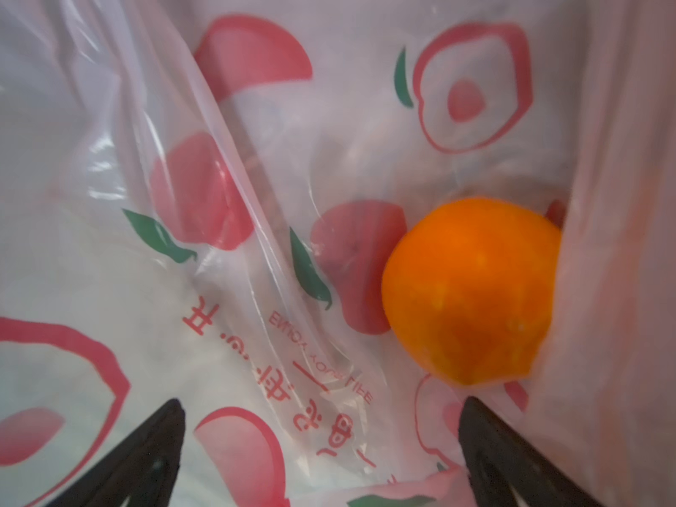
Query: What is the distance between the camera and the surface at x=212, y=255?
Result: 14.0 centimetres
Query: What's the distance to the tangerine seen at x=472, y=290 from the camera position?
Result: 10.0 centimetres
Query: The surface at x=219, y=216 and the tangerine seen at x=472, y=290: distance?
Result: 11.3 centimetres
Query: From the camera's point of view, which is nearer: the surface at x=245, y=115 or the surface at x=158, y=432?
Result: the surface at x=158, y=432
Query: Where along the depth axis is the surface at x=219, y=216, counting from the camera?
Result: 13.4 centimetres
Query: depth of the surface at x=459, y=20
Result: 11.1 centimetres
